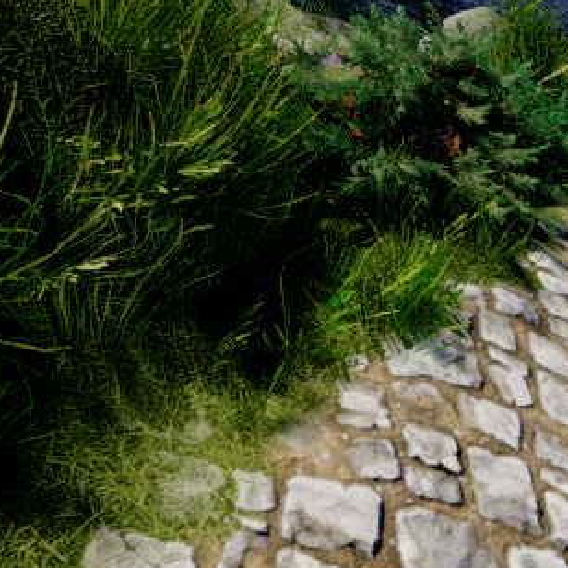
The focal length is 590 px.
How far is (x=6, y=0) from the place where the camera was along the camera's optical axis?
287 centimetres

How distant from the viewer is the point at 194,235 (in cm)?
320

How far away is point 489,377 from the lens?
9.95 feet

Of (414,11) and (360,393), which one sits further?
(414,11)

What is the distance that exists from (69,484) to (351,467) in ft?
3.37

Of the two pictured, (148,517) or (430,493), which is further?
(430,493)

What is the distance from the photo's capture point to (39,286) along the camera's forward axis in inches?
98.9

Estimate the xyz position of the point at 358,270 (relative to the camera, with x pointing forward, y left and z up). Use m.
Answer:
(3.32, -0.43, 0.10)

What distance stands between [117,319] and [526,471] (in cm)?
193

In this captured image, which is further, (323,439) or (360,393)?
(360,393)

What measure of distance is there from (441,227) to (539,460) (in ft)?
5.96

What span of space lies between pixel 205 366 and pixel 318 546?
37.3 inches

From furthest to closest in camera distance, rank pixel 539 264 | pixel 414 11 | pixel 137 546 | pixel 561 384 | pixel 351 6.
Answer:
pixel 414 11 > pixel 351 6 > pixel 539 264 > pixel 561 384 > pixel 137 546

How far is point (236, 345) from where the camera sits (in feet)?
9.68

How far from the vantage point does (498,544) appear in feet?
7.83

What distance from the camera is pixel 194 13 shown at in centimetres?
314

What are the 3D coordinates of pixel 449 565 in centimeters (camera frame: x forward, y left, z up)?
(225, -60, -98)

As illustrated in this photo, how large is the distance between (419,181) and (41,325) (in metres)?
2.59

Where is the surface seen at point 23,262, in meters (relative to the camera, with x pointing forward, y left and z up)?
(2.60, 1.11, 0.11)

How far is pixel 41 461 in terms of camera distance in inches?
87.4

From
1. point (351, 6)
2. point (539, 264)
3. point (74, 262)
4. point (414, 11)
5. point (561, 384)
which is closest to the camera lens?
point (74, 262)

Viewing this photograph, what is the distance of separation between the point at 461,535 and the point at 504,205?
2523mm

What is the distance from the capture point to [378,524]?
7.44 ft
